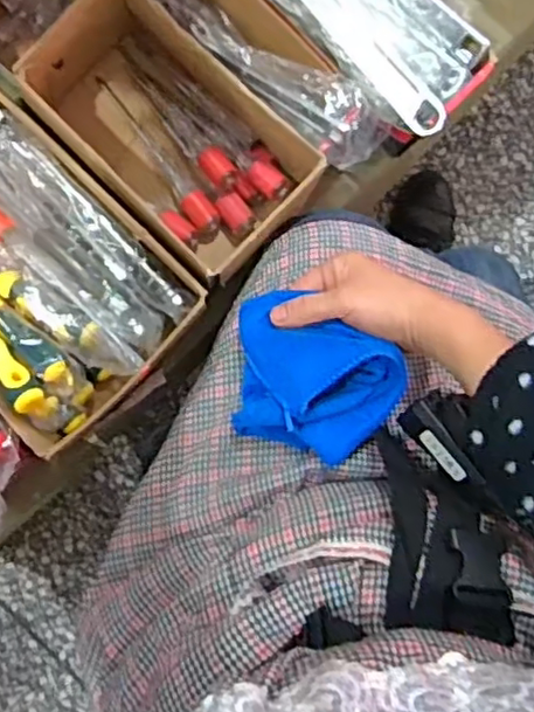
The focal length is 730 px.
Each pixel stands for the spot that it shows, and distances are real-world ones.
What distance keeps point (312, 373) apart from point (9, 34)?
0.407 m

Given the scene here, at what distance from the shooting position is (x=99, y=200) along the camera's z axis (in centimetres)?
58.4

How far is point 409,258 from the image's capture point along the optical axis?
1.943 ft

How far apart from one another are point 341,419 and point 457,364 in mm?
87

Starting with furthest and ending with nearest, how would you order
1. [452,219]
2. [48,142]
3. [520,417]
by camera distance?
[452,219], [48,142], [520,417]

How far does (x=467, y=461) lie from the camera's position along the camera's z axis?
473 millimetres

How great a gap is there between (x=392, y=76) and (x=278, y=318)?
0.228 m

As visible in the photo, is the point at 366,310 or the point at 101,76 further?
the point at 101,76

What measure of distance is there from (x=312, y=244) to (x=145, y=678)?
1.078 feet

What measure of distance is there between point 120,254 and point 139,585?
25.9 centimetres

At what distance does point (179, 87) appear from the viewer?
0.647 meters

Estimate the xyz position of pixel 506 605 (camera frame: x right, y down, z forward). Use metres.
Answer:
(0.141, 0.146, 0.441)

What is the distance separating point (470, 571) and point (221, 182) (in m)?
0.367

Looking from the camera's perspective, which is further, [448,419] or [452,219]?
[452,219]

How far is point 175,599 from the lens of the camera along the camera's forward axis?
1.607 feet

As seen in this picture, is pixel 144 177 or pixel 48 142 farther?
pixel 144 177

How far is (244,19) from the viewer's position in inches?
24.49

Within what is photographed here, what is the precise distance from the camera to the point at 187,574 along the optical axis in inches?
19.78

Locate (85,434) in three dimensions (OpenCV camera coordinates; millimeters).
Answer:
(-143, 62, 577)

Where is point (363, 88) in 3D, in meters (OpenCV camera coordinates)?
(0.077, -0.213, 0.579)

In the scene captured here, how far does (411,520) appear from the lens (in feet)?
1.521

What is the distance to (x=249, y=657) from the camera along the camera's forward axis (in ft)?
1.397

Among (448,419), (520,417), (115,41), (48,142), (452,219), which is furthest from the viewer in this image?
(452,219)
